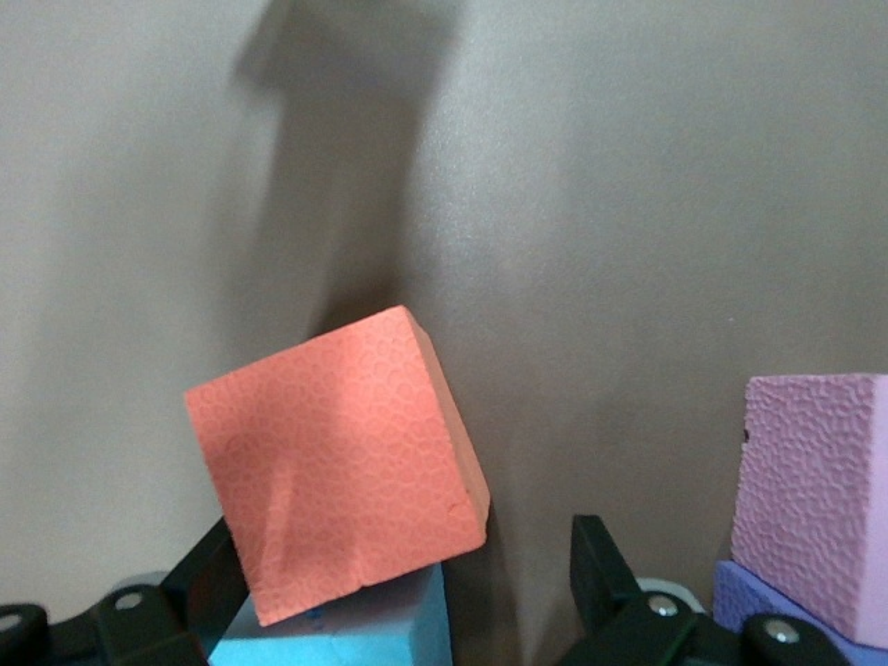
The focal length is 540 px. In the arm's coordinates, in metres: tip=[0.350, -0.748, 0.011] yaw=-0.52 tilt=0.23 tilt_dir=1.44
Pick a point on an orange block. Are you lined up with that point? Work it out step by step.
Orange block: at (340, 458)
Going straight down, the gripper lands at: (414, 542)
Error right in the picture ≈ -0.010 m
Error up in the picture ≈ 0.030 m
Picture right, in the arm's axes = (cos(yaw), sin(yaw)) = (cos(-0.52), sin(-0.52)) = (0.868, -0.497)
Picture up, in the arm's axes = (-sin(yaw), cos(yaw)) = (0.497, 0.868)
Move = error right × picture right + error up × picture up = -0.010 × (0.868, -0.497) + 0.030 × (0.497, 0.868) = (0.006, 0.031) m
New position = tip + move = (0.350, -0.748) + (0.006, 0.031) = (0.356, -0.717) m
Length of the move = √(0.006² + 0.031²) = 0.032 m
Lined up (within 0.02 m)? 0.032 ≥ 0.02, so no
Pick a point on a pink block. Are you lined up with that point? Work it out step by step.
Pink block: at (812, 500)
Going straight down, the gripper lands at: (414, 542)
Error right in the picture ≈ 0.107 m
Error up in the picture ≈ 0.015 m
Picture right, in the arm's axes = (cos(yaw), sin(yaw)) = (cos(-0.52), sin(-0.52)) = (0.868, -0.497)
Picture up, in the arm's axes = (-sin(yaw), cos(yaw)) = (0.497, 0.868)
Move = error right × picture right + error up × picture up = 0.107 × (0.868, -0.497) + 0.015 × (0.497, 0.868) = (0.100, -0.040) m
New position = tip + move = (0.350, -0.748) + (0.100, -0.040) = (0.450, -0.788) m
Length of the move = √(0.100² + (-0.040)²) = 0.108 m
Lined up (within 0.02 m)? 0.108 ≥ 0.02, so no
